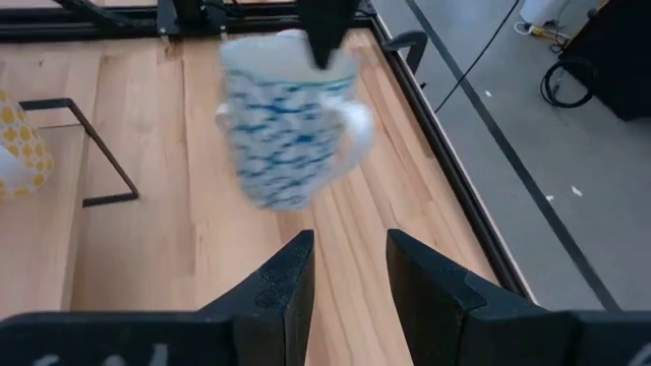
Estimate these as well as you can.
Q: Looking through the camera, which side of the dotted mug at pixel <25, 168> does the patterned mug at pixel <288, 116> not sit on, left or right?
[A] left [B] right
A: [A] left
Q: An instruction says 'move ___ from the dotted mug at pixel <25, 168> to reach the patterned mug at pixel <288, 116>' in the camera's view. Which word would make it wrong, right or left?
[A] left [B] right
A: [A] left
